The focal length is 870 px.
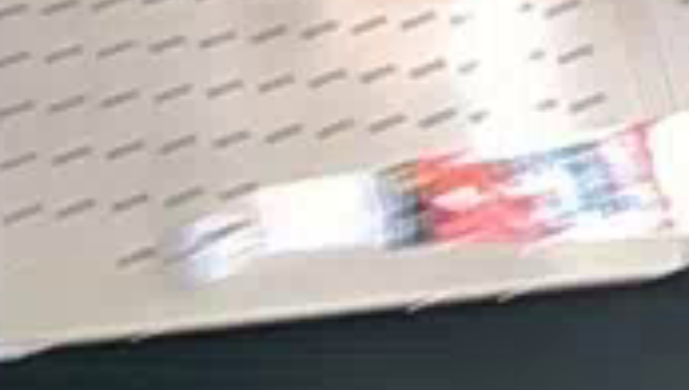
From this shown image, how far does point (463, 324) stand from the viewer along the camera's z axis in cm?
54.4

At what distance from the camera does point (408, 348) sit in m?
0.536

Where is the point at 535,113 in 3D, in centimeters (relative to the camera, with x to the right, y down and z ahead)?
(10.3, -4.7, 51.0)

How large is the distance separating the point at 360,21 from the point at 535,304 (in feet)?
0.652

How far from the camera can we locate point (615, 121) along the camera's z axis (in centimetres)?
52.0

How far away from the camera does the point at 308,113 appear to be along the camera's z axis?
0.485 metres

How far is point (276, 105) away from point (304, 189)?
134 mm

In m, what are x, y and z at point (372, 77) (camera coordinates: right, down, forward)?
(0.014, -0.066, 0.496)

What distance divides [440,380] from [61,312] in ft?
0.740

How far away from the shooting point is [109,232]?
44.9 cm

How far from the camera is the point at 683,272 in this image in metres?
0.566

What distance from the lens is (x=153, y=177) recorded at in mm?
459

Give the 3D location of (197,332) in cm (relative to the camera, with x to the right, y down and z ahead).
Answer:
(-8.7, 8.0, 51.2)

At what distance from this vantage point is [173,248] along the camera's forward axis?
1.494ft

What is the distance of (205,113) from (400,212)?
152 millimetres

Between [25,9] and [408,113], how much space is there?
22.3 centimetres

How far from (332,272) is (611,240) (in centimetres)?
15.3

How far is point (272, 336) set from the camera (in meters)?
0.518
